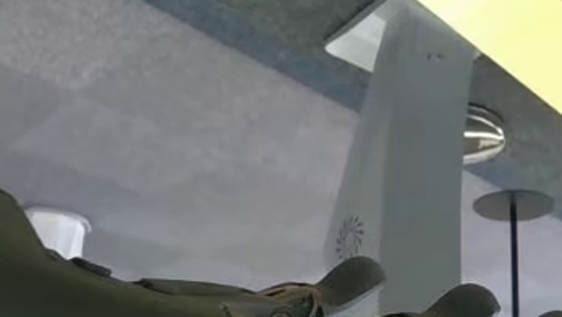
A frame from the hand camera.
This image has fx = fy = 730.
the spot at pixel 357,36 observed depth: 4.8 feet
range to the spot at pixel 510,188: 6.9 feet
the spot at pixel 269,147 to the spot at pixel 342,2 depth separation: 1.9 feet
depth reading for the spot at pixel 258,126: 6.4 feet
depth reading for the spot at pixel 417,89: 4.4 feet
